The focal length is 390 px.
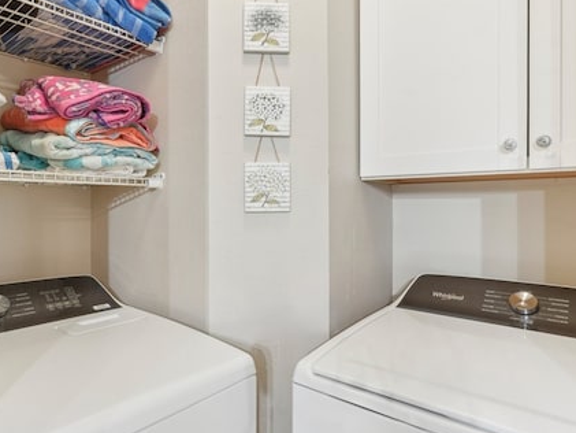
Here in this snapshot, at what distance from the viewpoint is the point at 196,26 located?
1.18m

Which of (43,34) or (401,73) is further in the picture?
(401,73)

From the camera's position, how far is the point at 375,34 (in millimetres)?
1365

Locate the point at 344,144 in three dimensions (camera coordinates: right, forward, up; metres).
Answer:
(0.18, 1.35, 0.24)

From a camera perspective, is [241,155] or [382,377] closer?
[382,377]

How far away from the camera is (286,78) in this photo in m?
1.22

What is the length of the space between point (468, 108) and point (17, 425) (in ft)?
4.37

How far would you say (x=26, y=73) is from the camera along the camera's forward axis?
1.26m

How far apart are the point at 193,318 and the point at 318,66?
2.88 feet

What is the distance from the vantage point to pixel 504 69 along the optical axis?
1.18 m

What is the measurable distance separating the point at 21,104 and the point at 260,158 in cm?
72

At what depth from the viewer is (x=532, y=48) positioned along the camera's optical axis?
1.14 metres

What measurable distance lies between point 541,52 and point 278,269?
3.01 ft

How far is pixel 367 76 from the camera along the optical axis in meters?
1.39

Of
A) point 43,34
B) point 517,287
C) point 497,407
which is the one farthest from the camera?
point 517,287

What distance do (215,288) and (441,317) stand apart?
71cm

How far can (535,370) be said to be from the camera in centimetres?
92

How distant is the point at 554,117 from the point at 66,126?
51.8 inches

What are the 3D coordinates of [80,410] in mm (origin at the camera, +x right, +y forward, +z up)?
(-356, 621, -330)

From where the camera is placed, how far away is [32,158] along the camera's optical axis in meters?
1.08

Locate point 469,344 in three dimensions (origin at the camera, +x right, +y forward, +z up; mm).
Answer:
(445, 1058, -321)

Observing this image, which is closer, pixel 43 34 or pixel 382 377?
pixel 382 377

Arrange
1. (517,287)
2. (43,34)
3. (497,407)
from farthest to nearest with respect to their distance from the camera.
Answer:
(517,287)
(43,34)
(497,407)
